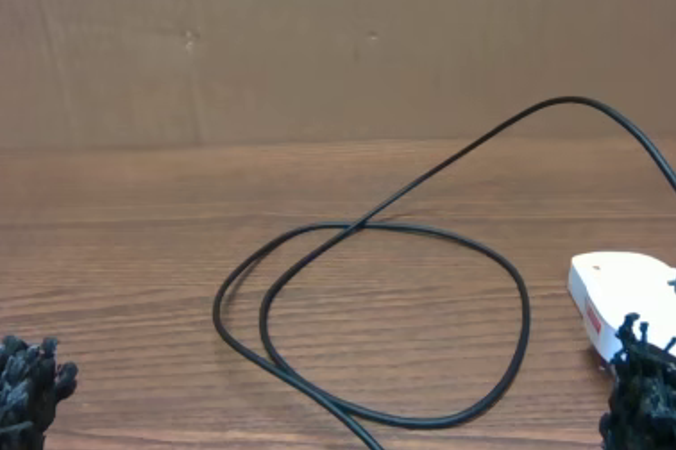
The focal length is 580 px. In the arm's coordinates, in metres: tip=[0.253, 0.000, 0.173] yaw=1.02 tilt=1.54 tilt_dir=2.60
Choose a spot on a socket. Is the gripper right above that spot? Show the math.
Socket: at (659, 299)
Where the gripper would land: below the picture
Error right in the picture ≈ 0.156 m
Error up in the picture ≈ 0.165 m
Picture right, in the arm's axes = (cos(yaw), sin(yaw)) = (cos(1.02), sin(1.02)) = (0.523, 0.852)
Picture up, in the arm's axes = (-sin(yaw), cos(yaw)) = (-0.852, 0.523)
Move = error right · picture right + error up · picture up = 0.156 · (0.523, 0.852) + 0.165 · (-0.852, 0.523) = (-0.059, 0.219) m
Goal = tip + move = (0.253, 0.000) + (-0.059, 0.219) = (0.194, 0.219) m
Distance to move = √((-0.059)² + 0.219²) = 0.227 m
Lined up (within 0.02 m)? 0.227 ≥ 0.02, so no
